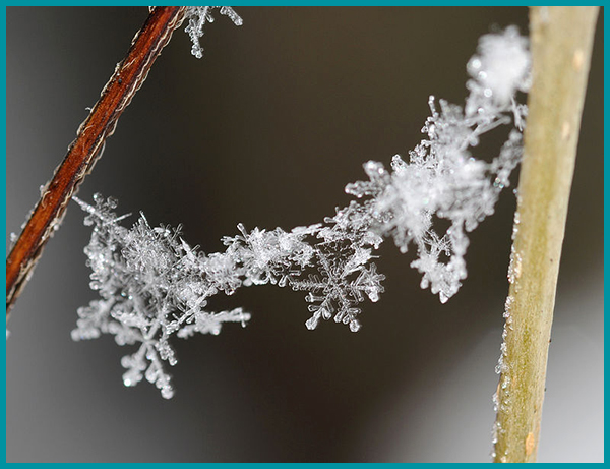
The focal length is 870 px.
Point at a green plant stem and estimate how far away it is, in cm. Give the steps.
Position in the image: (540, 220)
Endpoints: (512, 461), (567, 6)
Size in pixels = √((567 − 512)² + (461 − 6)²) = 458 px
Physical size ≈ 1.2 cm
Depth = focal length × physical size / size in pixels = 870 × 1.2 / 458 = 2.3 cm
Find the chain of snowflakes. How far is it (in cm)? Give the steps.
Position in the image: (316, 251)
Endpoints: (76, 337), (520, 137)
Size in pixels = √((520 − 76)² + (337 − 137)²) = 487 px
Physical size ≈ 1.5 cm
Depth = focal length × physical size / size in pixels = 870 × 1.5 / 487 = 2.7 cm
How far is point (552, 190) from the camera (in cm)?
2.2
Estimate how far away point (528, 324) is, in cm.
2.4
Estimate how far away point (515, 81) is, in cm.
2.2
